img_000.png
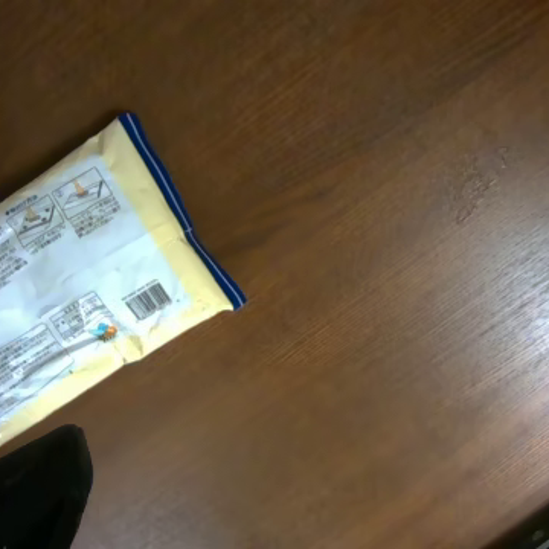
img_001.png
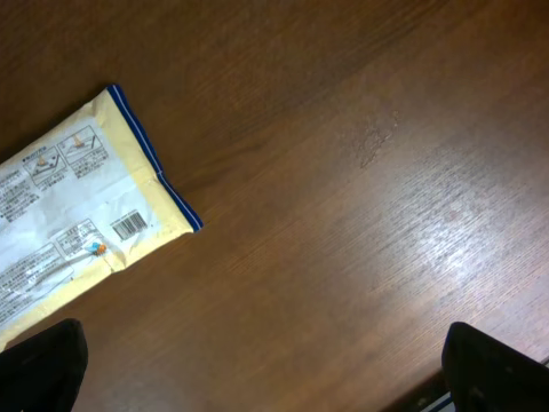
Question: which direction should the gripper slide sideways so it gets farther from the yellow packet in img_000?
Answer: Right.

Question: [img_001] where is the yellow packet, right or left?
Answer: Left.

